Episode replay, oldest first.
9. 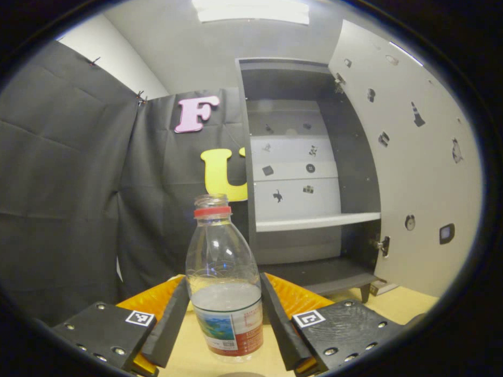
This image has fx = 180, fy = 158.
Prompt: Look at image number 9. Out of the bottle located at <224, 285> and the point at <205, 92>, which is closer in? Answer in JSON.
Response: {"value": "bottle located at <224, 285>"}

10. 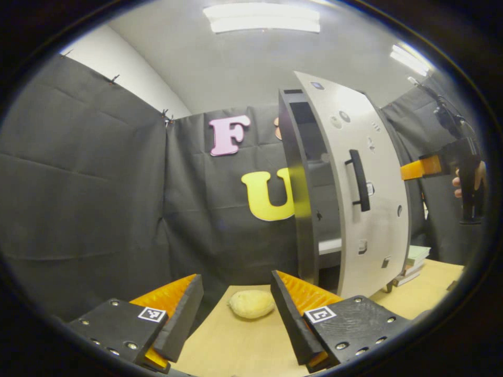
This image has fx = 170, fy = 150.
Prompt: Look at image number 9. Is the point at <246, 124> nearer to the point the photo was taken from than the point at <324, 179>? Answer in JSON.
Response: {"value": true}

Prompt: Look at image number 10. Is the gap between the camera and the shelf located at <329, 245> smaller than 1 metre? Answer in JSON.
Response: {"value": true}

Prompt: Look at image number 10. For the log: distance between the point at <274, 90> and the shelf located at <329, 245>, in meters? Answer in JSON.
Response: {"value_m": 2.643}

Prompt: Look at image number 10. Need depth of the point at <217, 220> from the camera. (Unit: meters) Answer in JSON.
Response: {"value_m": 0.957}

